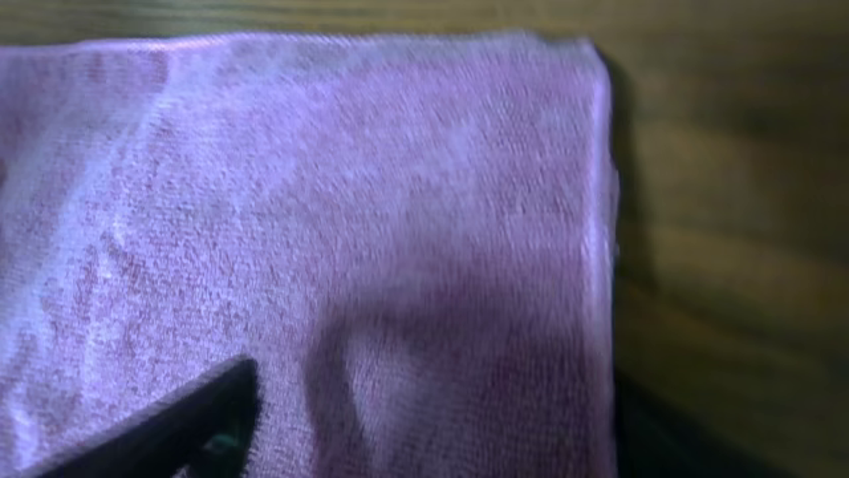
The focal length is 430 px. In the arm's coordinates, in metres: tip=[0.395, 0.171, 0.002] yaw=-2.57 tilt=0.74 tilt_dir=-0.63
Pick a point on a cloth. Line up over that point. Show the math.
Cloth: pixel (316, 203)
Going straight down, the gripper lands at: (433, 390)
Error right in the picture: about -0.036 m
Error up in the picture: about 0.052 m
Picture right, in the arm's axes = (cos(yaw), sin(yaw)) = (cos(-2.57), sin(-2.57)) = (-0.841, -0.541)
Picture up, in the arm's axes = (-sin(yaw), cos(yaw)) = (0.541, -0.841)
Move = error right * picture right + error up * picture up = -0.036 * (-0.841, -0.541) + 0.052 * (0.541, -0.841) = (0.058, -0.024) m
Target = tip + move = (0.395, 0.171) + (0.058, -0.024) = (0.453, 0.147) m
Distance to move = sqrt(0.058^2 + (-0.024)^2) = 0.063 m
Already lined up (within 0.02 m)? 0.063 >= 0.02, so no
